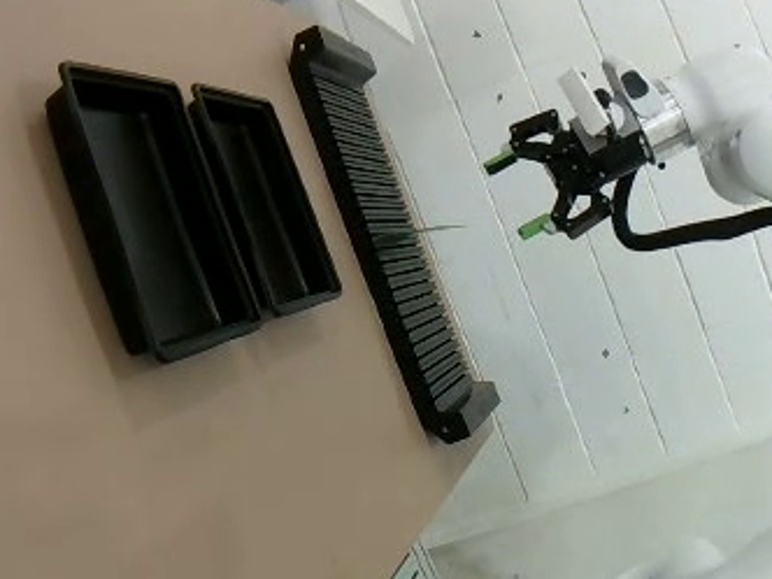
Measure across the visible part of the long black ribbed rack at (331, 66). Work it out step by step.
True size ≈ 47.2 cm
Edges: (316, 29), (468, 436)
Size in the image = √((468 - 316)² + (436 - 29)²) = 434 px
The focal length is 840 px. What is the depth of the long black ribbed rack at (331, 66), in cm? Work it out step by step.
Distance = focal length · true size / size in the image = 840 · 47.2 / 434 = 91.4 cm
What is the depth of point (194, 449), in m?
0.49
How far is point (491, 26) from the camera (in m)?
1.98
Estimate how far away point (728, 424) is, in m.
2.05
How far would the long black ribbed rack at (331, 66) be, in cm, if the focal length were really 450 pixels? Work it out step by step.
Distance = focal length · true size / size in the image = 450 · 47.2 / 434 = 48.9 cm
